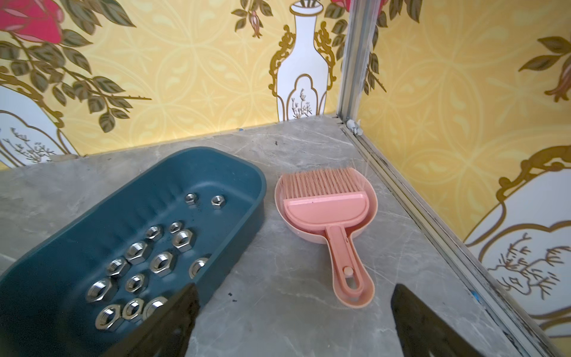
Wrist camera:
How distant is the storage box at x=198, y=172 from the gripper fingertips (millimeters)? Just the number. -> 281
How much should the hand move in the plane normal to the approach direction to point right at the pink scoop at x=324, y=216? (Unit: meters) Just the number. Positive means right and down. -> 0.05, 0.08
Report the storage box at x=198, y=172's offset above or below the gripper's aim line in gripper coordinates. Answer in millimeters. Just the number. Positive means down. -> 49
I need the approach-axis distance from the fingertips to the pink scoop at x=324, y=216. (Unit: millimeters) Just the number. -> 163
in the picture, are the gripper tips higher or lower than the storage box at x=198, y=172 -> lower
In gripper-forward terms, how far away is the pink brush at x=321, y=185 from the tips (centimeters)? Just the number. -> 22
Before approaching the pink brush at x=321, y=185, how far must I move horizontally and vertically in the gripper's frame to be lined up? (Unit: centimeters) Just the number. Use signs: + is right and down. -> 5, 6
